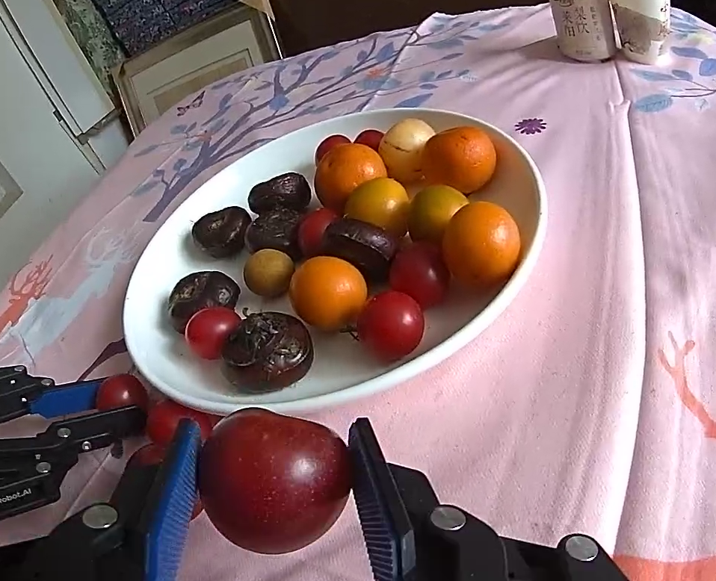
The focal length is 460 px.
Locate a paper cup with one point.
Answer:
(641,16)

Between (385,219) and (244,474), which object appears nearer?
(244,474)

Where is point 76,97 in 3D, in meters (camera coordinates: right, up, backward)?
(-0.941, 0.698, -1.280)

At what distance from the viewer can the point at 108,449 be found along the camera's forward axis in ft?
0.742

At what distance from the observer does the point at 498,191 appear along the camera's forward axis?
0.821 ft

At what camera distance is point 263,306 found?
263mm

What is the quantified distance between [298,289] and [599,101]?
0.300m

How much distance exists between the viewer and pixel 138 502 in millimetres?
77

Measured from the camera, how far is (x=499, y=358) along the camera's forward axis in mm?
199

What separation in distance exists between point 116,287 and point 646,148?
0.428 m

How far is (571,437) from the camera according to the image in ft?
0.523

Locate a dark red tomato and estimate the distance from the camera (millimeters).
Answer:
[277,482], 102 millimeters

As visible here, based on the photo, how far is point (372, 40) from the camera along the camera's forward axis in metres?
0.580

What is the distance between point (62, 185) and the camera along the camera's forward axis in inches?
50.03

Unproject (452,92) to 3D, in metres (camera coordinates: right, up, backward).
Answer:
(0.097, 0.189, -0.410)

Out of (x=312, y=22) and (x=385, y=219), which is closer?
(x=385, y=219)

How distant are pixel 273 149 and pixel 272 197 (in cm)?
8.4

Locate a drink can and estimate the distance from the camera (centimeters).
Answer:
(581, 16), 35.0 centimeters

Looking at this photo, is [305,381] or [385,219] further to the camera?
[385,219]

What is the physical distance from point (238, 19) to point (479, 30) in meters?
0.930
